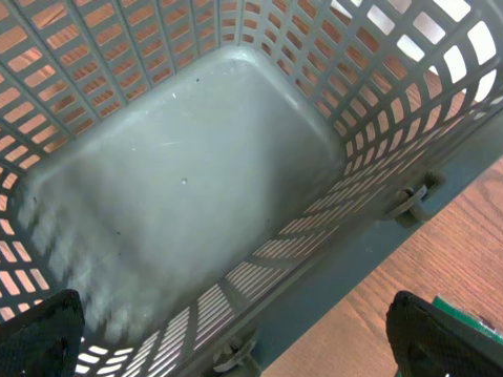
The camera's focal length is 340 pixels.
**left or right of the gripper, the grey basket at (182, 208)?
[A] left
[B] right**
[A] left

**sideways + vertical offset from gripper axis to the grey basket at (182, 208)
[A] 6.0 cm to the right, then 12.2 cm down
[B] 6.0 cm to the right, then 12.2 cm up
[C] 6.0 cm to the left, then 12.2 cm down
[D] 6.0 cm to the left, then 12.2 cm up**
[C] 6.0 cm to the left, then 12.2 cm down

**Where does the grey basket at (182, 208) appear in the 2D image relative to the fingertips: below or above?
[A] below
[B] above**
[B] above

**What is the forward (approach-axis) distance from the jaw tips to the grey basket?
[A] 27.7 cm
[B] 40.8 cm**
[A] 27.7 cm

